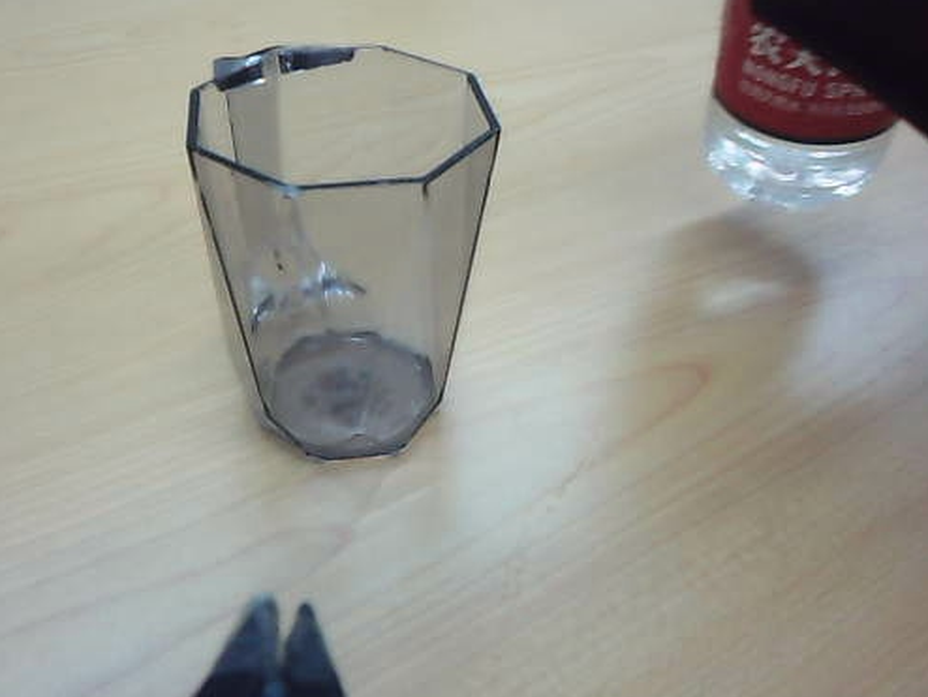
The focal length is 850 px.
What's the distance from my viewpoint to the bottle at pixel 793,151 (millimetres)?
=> Roughly 298 millimetres.
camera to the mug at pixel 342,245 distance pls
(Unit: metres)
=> Depth: 0.202 metres.
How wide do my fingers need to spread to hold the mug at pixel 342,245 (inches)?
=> My estimate is 2.7 inches.
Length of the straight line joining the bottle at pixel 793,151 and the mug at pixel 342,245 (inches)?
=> 7.3 inches
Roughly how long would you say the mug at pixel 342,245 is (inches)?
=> It's 4.8 inches long.
